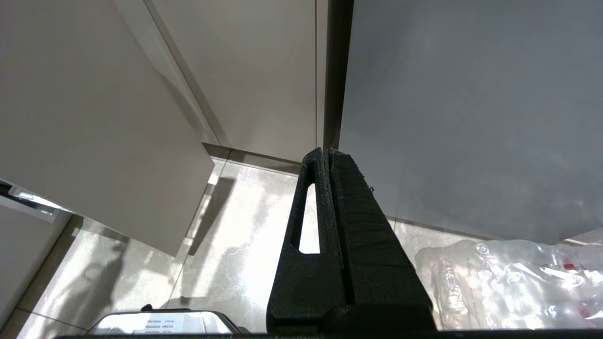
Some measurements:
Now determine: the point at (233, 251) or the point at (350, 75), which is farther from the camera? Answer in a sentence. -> Of the point at (233, 251) and the point at (350, 75), the camera is farther from the point at (233, 251).
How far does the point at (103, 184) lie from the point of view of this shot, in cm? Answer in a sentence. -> From where the picture was taken, the point at (103, 184) is about 48.8 cm away.
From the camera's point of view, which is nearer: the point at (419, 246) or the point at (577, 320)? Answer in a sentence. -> Looking at the point at (419, 246) and the point at (577, 320), the camera sits closer to the point at (577, 320).
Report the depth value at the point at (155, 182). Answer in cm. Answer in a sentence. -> By my estimate, the point at (155, 182) is 62.0 cm from the camera.
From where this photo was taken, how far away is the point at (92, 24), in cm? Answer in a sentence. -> The range from the camera to the point at (92, 24) is 40.3 cm.
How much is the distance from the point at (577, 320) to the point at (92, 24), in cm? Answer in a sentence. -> The point at (577, 320) and the point at (92, 24) are 102.6 cm apart.
